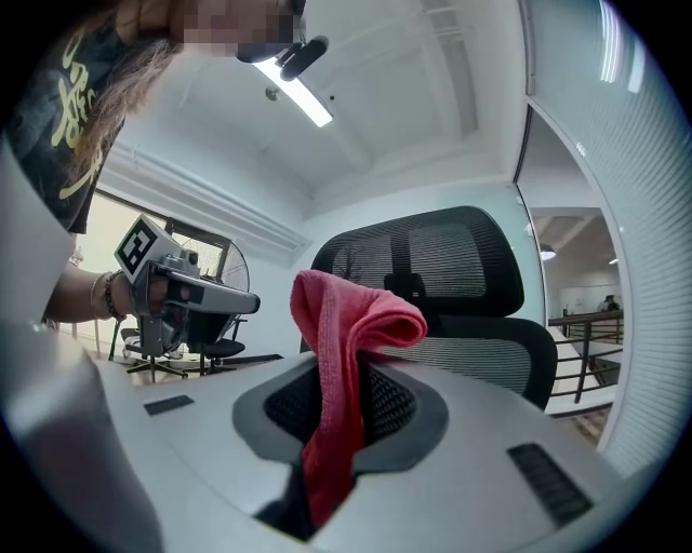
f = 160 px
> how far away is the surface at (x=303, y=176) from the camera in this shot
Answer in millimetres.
2743 millimetres.
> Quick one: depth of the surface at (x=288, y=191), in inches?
It's roughly 104.0 inches from the lens.
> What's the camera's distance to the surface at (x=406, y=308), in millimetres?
Maybe 98 millimetres.
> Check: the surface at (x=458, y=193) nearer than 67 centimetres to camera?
No
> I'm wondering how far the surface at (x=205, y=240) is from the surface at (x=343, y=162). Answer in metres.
About 2.440 metres, straight-line.
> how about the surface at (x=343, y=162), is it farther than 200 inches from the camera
No
